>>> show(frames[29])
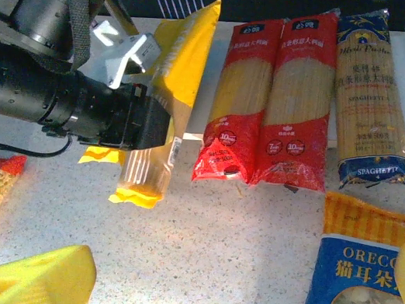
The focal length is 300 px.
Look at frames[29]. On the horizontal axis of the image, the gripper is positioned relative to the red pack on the left.
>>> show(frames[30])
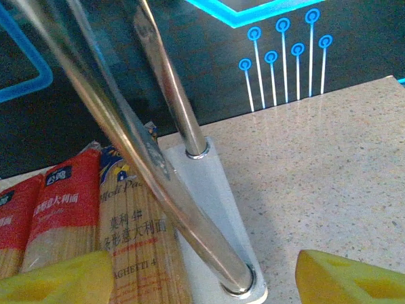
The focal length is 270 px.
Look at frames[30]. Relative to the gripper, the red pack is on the left.
